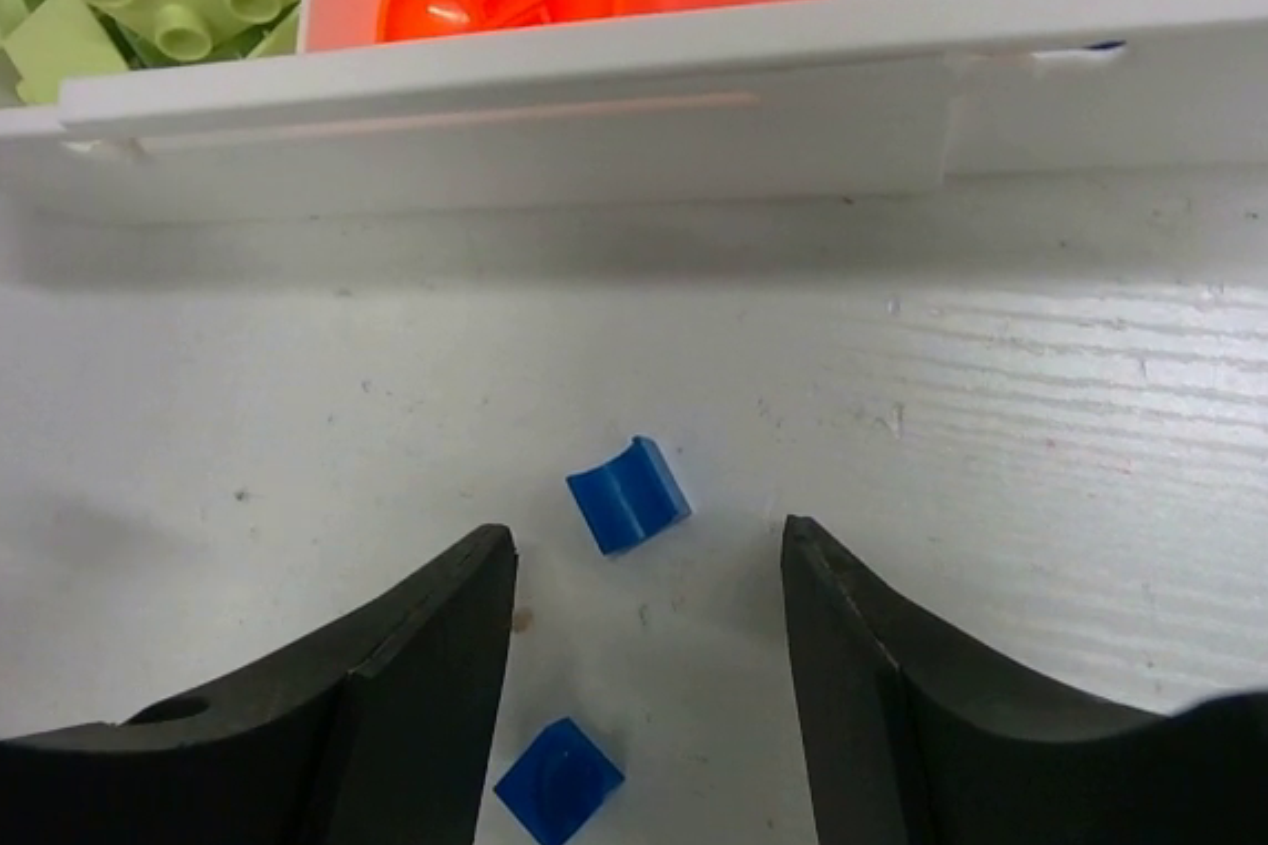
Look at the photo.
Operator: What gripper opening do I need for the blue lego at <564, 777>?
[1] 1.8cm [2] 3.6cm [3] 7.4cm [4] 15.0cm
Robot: 1
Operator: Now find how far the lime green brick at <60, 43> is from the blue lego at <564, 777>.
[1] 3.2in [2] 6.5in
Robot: 2
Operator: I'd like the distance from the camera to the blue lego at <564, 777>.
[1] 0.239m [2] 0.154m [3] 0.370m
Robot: 2
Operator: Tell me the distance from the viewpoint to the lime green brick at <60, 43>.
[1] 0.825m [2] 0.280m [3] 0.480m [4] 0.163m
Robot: 4
